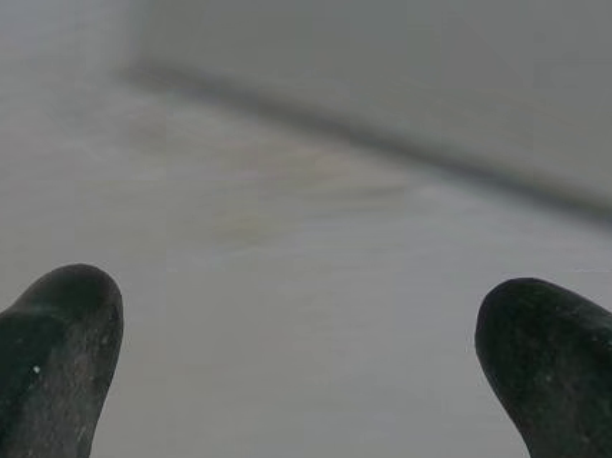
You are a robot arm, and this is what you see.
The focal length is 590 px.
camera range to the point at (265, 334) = 23.2 cm
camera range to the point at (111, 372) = 9.6 cm
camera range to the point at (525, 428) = 9.1 cm
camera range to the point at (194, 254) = 20.7 cm
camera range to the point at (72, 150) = 18.0 cm
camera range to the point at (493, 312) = 9.9 cm
